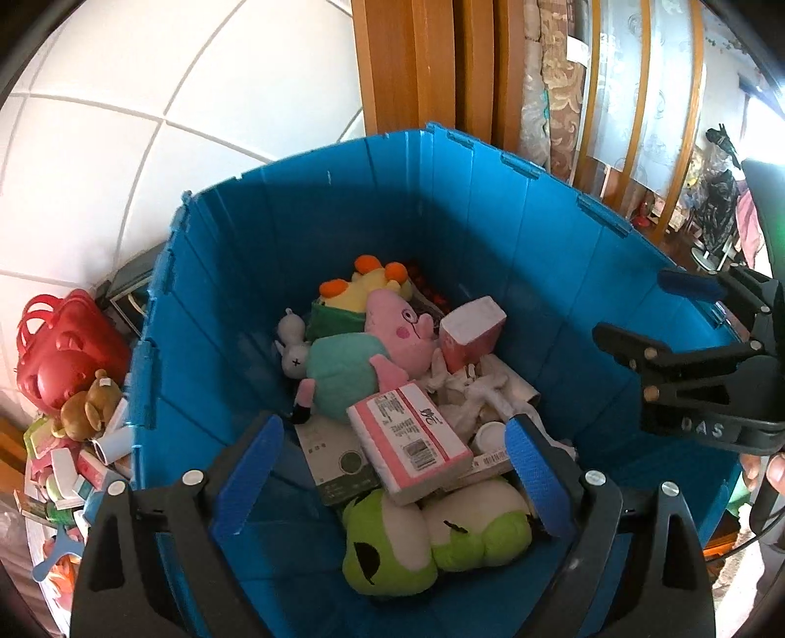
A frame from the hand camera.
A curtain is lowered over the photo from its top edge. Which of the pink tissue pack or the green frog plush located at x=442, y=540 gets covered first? The pink tissue pack
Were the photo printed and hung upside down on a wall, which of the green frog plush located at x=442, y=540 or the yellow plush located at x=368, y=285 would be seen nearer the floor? The yellow plush
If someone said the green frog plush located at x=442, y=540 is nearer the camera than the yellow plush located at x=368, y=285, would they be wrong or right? Right
